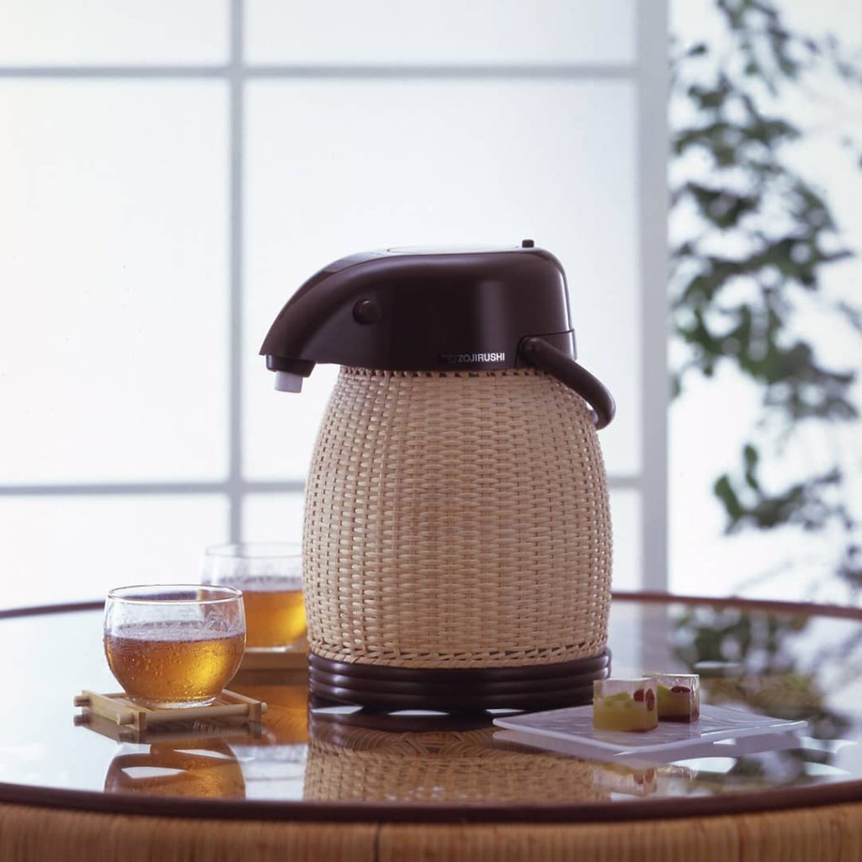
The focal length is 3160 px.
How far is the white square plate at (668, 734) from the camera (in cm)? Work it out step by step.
Opposite edges: (503, 730), (806, 724)
True span across the line of sight ≈ 17.9 cm
Span in the image = √((806 − 503)² + (730 − 724)²) = 303 px
Distance from the camera = focal length × true span ÷ span in the image = 3160 × 17.9 ÷ 303 = 186.7 cm
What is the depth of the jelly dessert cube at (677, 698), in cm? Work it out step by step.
Opposite edges: (676, 673), (676, 722)
True span across the line of sight ≈ 2.9 cm
Span in the image = 722 − 673 = 49 px
Distance from the camera = focal length × true span ÷ span in the image = 3160 × 2.9 ÷ 49 = 187.0 cm
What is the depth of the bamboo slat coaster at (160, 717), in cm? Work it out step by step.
Opposite edges: (76, 709), (266, 708)
True span across the line of sight ≈ 11.5 cm
Span in the image = √((266 − 76)² + (709 − 708)²) = 190 px
Distance from the camera = focal length × true span ÷ span in the image = 3160 × 11.5 ÷ 190 = 191.3 cm
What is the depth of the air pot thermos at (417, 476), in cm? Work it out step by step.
Opposite edges: (437, 251), (437, 712)
True span across the line of sight ≈ 28.3 cm
Span in the image = 712 − 251 = 461 px
Distance from the camera = focal length × true span ÷ span in the image = 3160 × 28.3 ÷ 461 = 194.0 cm
